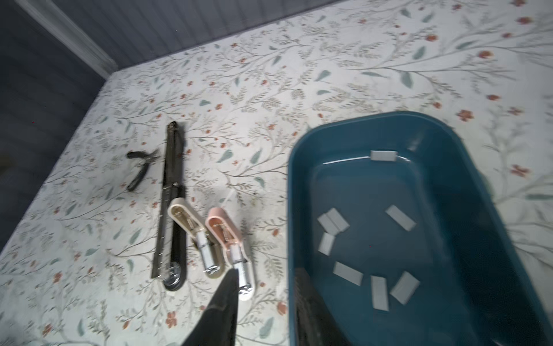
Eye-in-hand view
### If you cut the picture in two and binned the half without the part of the tray @ (373,185), which half, right or left, did you bin?
left

### Which half, bottom or top, does the tray @ (373,185) occupy after the frame is given a three-quarter turn anticlockwise?
bottom

